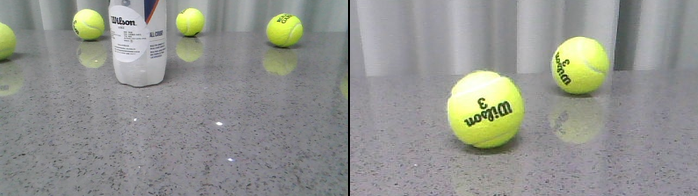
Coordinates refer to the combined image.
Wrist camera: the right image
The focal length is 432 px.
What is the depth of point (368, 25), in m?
0.58
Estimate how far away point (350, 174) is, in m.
0.34
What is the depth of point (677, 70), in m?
0.62
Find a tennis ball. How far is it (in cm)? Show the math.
Pixel: (484, 109)
Edge pixels: (447, 109), (524, 109)
Apparent size = 524 - 447 = 77 px
True size ~ 6.3 cm
Depth = focal length * true size / apparent size = 432 * 6.3 / 77 = 35.3 cm
